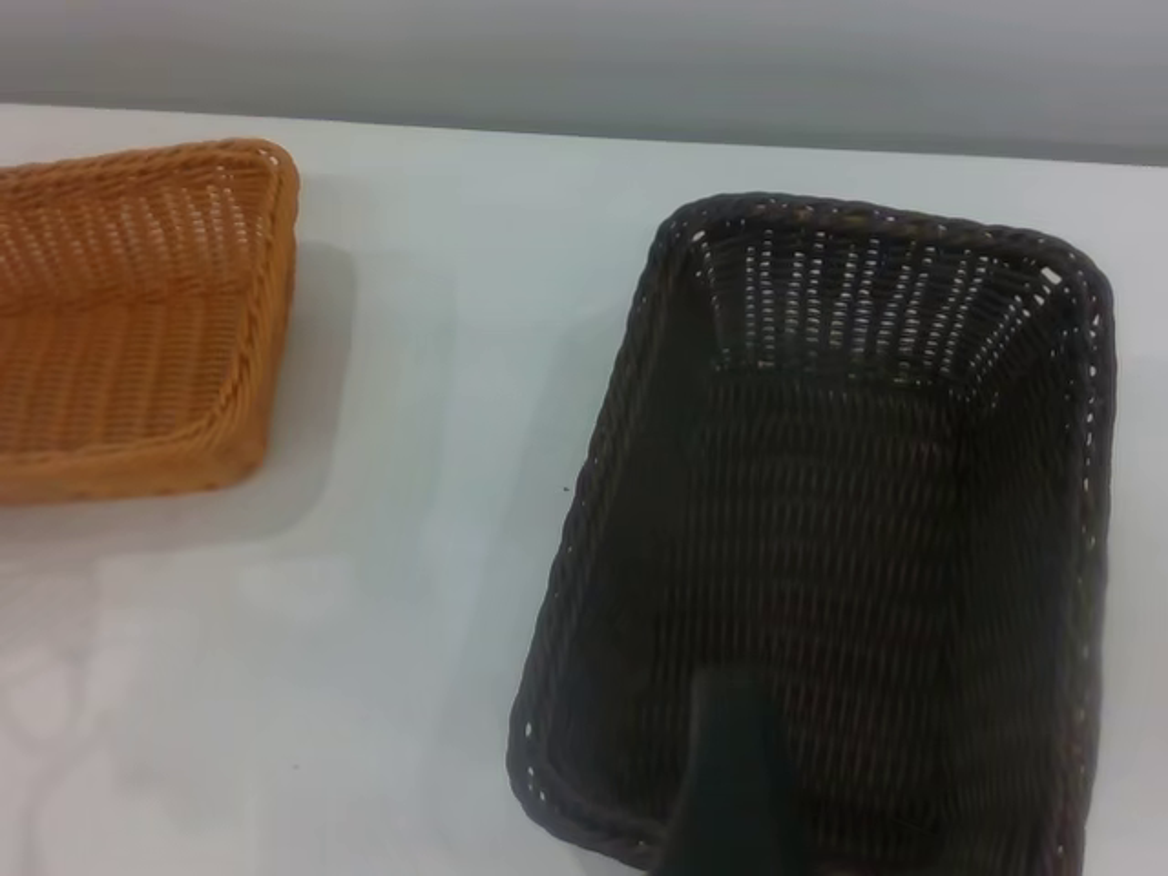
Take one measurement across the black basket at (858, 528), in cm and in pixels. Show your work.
Real span ≈ 20.3 cm
Edges: (564, 527), (1106, 553)
Span in the image = √((1106 − 564)² + (553 − 527)²) = 543 px
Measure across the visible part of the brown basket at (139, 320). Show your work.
Real span ≈ 19.3 cm
Edges: (149, 148), (149, 495)
Span in the image = 495 − 148 = 347 px
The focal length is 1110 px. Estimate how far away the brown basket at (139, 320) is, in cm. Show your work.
Depth = focal length × real span ÷ span in the image = 1110 × 19.3 ÷ 347 = 61.7 cm
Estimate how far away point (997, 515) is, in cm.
49.4
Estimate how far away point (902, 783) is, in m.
0.46
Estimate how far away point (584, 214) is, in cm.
67.3
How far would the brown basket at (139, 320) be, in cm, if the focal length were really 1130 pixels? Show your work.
Depth = focal length × real span ÷ span in the image = 1130 × 19.3 ÷ 347 = 62.9 cm
